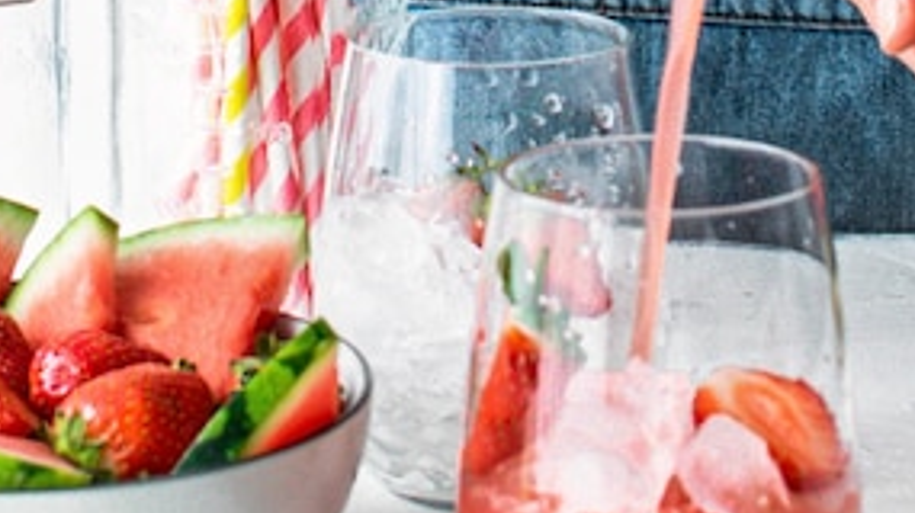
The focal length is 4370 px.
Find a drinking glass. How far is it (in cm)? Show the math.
Location: (441, 200)
Opposite edges: (370, 469), (505, 8)
Size in the image = √((505 − 370)² + (469 − 8)²) = 480 px
Actual size ≈ 13.1 cm
Distance from the camera = focal length × actual size ÷ size in the image = 4370 × 13.1 ÷ 480 = 119.3 cm
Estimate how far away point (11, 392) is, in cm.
110.6
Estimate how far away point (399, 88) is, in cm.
118.2
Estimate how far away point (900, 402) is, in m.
1.25
